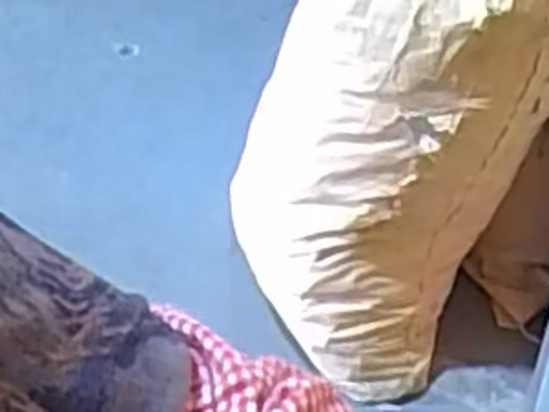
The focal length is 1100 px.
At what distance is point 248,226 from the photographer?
59.20 inches

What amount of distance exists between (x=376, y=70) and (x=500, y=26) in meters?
0.141

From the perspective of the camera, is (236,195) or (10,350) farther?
(236,195)

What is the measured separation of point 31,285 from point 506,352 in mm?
1381

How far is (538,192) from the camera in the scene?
1564mm

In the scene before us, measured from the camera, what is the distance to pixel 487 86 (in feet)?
4.056

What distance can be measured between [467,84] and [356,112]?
12.7 cm

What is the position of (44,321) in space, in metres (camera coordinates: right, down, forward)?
(-0.058, 0.029, 0.278)

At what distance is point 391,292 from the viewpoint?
1.389 meters

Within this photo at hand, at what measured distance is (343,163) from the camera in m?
1.302

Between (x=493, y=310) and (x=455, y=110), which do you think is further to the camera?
(x=493, y=310)

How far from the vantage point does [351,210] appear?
132.1cm

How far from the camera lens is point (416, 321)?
143.0 cm

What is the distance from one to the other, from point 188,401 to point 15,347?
6.4cm

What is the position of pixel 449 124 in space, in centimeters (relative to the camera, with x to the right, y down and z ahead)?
(19.7, -9.2, 125.4)

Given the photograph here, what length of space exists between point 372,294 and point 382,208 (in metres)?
0.135

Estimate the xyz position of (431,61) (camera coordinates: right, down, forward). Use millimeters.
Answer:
(171, -158, 1203)

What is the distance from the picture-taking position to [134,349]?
29.9cm

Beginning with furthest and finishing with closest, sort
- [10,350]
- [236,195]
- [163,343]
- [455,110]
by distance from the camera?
1. [236,195]
2. [455,110]
3. [163,343]
4. [10,350]

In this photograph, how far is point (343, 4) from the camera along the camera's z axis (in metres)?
1.235

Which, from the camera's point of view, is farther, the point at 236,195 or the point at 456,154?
the point at 236,195

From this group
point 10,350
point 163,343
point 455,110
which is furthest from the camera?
point 455,110

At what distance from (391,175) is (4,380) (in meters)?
1.047
